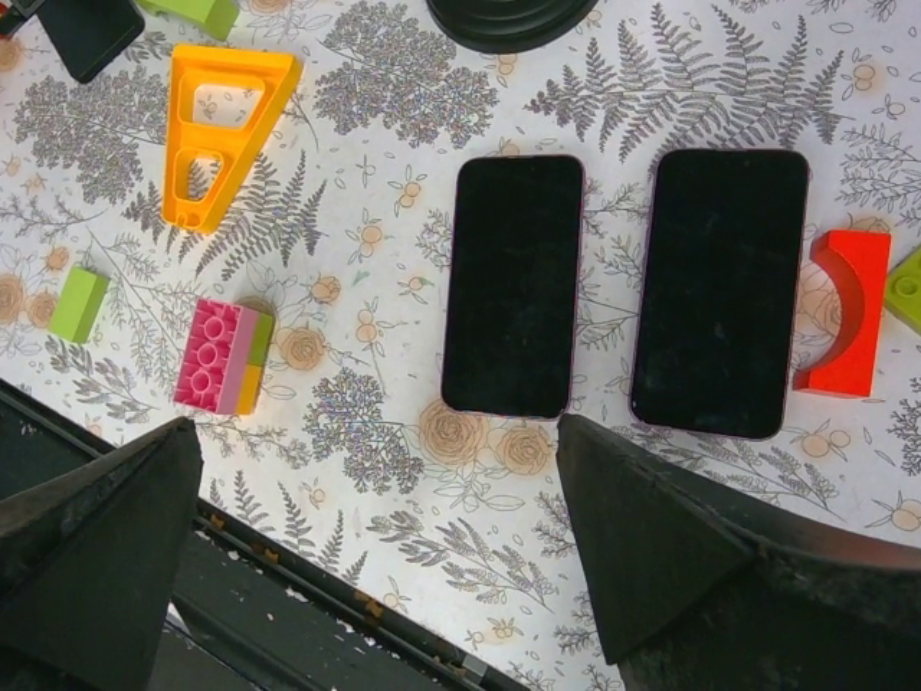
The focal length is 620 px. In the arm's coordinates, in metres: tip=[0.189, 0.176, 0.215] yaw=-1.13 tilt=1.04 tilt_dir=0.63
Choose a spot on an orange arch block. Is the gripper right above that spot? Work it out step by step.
Orange arch block: at (848, 251)
Spot straight below the gripper: (503, 434)
Offset right in the picture ≈ 0.164 m
Offset up in the picture ≈ 0.081 m
Picture right, in the arm's axes = (cos(yaw), sin(yaw)) = (cos(-1.13), sin(-1.13)) = (0.427, -0.904)
Picture up, in the arm's axes = (-sin(yaw), cos(yaw)) = (0.904, 0.427)
Move = offset right × picture right + offset up × picture up = 0.164 × (0.427, -0.904) + 0.081 × (0.904, 0.427) = (0.143, -0.114) m
New position = tip + move = (0.189, 0.176) + (0.143, -0.114) = (0.332, 0.062) m
Length of the move = √(0.143² + (-0.114)²) = 0.183 m
Lined up (within 0.02 m)? 0.183 ≥ 0.02, so no
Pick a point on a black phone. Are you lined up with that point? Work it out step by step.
Black phone: at (508, 339)
Spot straight below the gripper: (503, 434)
Offset right in the picture ≈ 0.006 m
Offset up in the picture ≈ 0.051 m
Picture right, in the arm's axes = (cos(yaw), sin(yaw)) = (cos(-1.13), sin(-1.13)) = (0.427, -0.904)
Picture up, in the arm's axes = (-sin(yaw), cos(yaw)) = (0.904, 0.427)
Move = offset right × picture right + offset up × picture up = 0.006 × (0.427, -0.904) + 0.051 × (0.904, 0.427) = (0.049, 0.016) m
New position = tip + move = (0.189, 0.176) + (0.049, 0.016) = (0.238, 0.192) m
Length of the move = √(0.049² + 0.016²) = 0.052 m
Lined up (within 0.02 m)? 0.052 ≥ 0.02, so no
